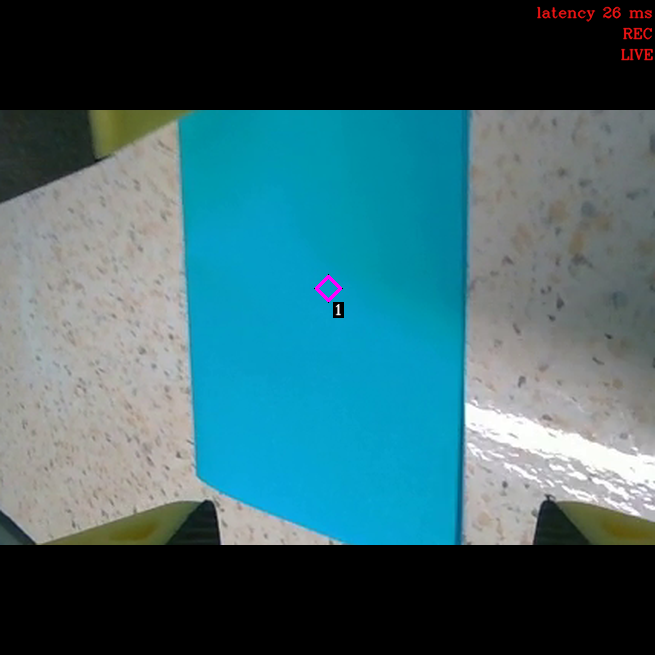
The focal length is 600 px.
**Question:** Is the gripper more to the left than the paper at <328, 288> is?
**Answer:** No.

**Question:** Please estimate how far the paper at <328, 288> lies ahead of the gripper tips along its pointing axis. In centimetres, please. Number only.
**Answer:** 7.3

